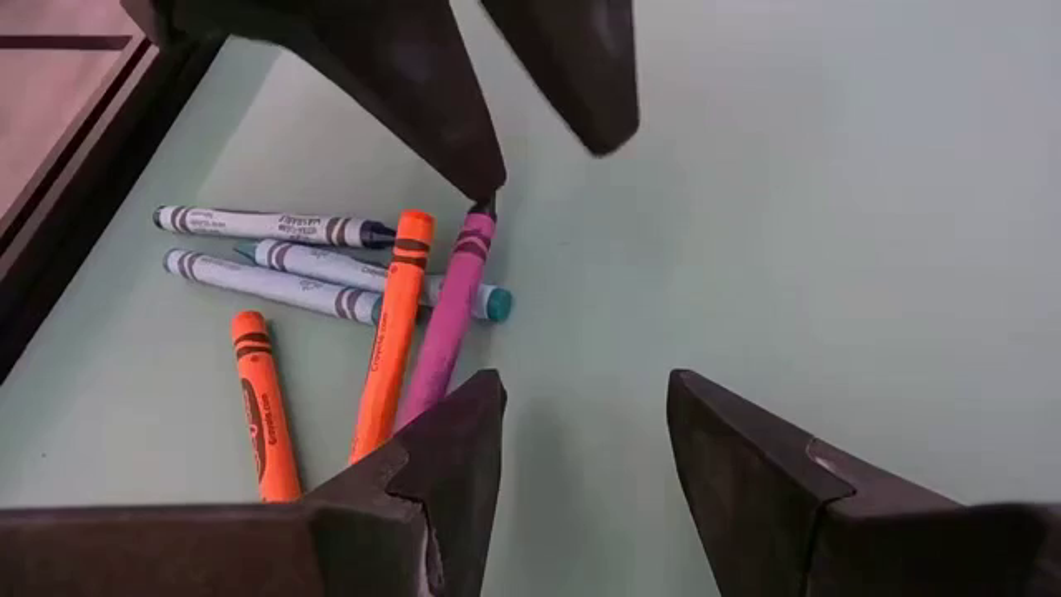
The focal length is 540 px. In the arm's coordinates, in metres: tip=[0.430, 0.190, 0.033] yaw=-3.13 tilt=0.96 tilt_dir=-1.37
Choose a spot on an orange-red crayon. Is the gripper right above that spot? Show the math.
Orange-red crayon: pixel (262, 400)
Going straight down, the gripper lands at: (600, 428)
Gap right in the picture ~ -0.085 m
Gap up in the picture ~ 0.011 m
Picture right, in the arm's axes = (cos(yaw), sin(yaw)) = (cos(-3.13), sin(-3.13)) = (-1.000, -0.012)
Picture up, in the arm's axes = (-sin(yaw), cos(yaw)) = (0.012, -1.000)
Move = gap right * picture right + gap up * picture up = -0.085 * (-1.000, -0.012) + 0.011 * (0.012, -1.000) = (0.085, -0.010) m
Goal = tip + move = (0.430, 0.190) + (0.085, -0.010) = (0.515, 0.180) m
Length of the move = sqrt(0.085**2 + (-0.010)**2) = 0.086 m
Lined up (within 0.02 m)? 0.086 >= 0.02, so no
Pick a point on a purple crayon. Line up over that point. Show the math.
Purple crayon: pixel (440, 349)
Going straight down, the gripper lands at: (600, 428)
Gap right in the picture ~ -0.034 m
Gap up in the picture ~ 0.016 m
Picture right, in the arm's axes = (cos(yaw), sin(yaw)) = (cos(-3.13), sin(-3.13)) = (-1.000, -0.012)
Picture up, in the arm's axes = (-sin(yaw), cos(yaw)) = (0.012, -1.000)
Move = gap right * picture right + gap up * picture up = -0.034 * (-1.000, -0.012) + 0.016 * (0.012, -1.000) = (0.034, -0.016) m
Goal = tip + move = (0.430, 0.190) + (0.034, -0.016) = (0.464, 0.174) m
Length of the move = sqrt(0.034**2 + (-0.016)**2) = 0.038 m
Lined up to begin with (within 0.02 m)? 0.038 >= 0.02, so no
